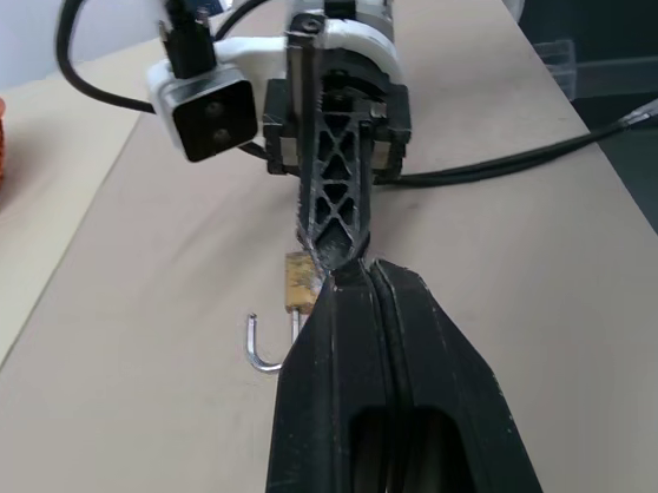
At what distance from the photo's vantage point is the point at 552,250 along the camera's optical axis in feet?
0.694

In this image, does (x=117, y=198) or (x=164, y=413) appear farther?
(x=117, y=198)

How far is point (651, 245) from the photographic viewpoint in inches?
7.76

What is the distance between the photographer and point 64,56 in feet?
0.609

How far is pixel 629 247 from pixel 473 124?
0.124m

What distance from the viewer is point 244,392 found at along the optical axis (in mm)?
212

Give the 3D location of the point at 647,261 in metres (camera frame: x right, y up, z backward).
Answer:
(0.134, -0.006, -0.193)

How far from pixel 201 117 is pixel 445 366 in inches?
6.84

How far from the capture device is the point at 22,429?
9.30 inches

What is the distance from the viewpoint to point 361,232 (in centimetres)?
17.6

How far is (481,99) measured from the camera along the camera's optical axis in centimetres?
30.6

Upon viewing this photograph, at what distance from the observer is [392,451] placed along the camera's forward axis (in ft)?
0.206

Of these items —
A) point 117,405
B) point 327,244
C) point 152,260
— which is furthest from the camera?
point 152,260

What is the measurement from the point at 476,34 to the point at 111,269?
32.5cm

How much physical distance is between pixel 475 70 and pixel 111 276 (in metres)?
0.289

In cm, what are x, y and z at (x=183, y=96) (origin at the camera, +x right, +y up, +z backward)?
(-6.2, 6.4, -19.7)

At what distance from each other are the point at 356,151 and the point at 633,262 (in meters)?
0.126

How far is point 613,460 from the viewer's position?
148 mm

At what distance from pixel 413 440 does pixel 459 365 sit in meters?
0.012

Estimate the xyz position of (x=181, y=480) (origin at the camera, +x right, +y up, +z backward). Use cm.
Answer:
(-6.2, -9.8, -19.2)

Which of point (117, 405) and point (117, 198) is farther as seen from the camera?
point (117, 198)

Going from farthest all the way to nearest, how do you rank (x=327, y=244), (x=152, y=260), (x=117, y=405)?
(x=152, y=260), (x=117, y=405), (x=327, y=244)

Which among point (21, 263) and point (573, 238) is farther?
point (21, 263)
